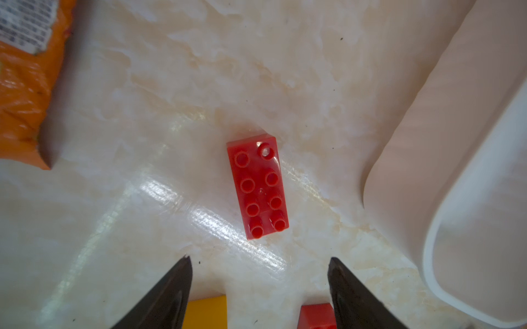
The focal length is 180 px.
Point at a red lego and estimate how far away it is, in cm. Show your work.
Location: (253, 153)
Opposite edges: (236, 191), (282, 181)
Apparent size = sqrt((282 - 236)^2 + (191 - 181)^2) = 47 px
Real size ≈ 3.0 cm
Distance = focal length * real size / apparent size = 180 * 3.0 / 47 = 11.5 cm
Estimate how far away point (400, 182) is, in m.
0.120
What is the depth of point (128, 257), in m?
0.135
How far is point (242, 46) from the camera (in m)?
0.119
